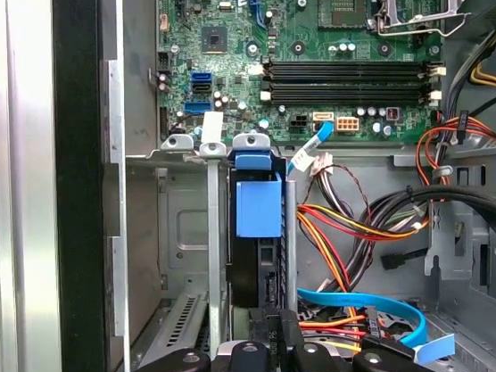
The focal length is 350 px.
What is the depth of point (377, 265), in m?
0.326
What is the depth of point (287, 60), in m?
0.302
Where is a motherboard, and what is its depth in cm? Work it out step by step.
Pixel: (281, 50)
Edges: (157, 57), (440, 57)
Span in the image = 440 - 157 = 283 px
Actual span ≈ 24.3 cm
Depth = focal length · actual span / span in the image = 350 · 24.3 / 283 = 30.1 cm
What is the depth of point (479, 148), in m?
0.267
